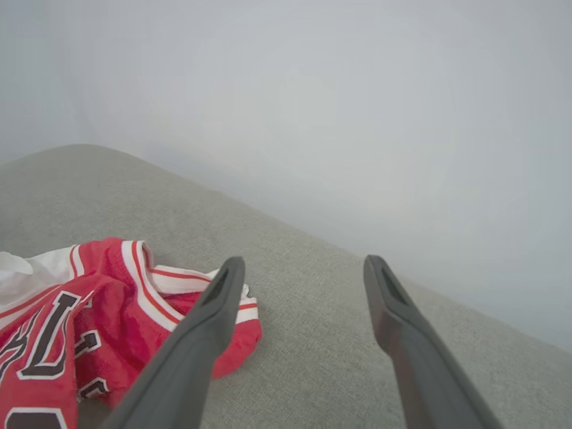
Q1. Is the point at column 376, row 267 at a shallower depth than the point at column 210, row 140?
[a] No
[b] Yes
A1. b

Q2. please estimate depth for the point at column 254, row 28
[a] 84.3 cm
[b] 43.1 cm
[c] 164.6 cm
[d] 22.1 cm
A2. b

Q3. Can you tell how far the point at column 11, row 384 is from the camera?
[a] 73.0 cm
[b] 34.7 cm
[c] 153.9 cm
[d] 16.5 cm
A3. d

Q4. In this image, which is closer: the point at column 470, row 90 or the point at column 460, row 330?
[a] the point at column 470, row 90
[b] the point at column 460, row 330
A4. b

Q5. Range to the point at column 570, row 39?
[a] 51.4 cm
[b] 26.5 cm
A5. b

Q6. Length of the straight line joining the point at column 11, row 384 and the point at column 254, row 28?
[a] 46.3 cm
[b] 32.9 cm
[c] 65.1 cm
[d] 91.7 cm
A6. a

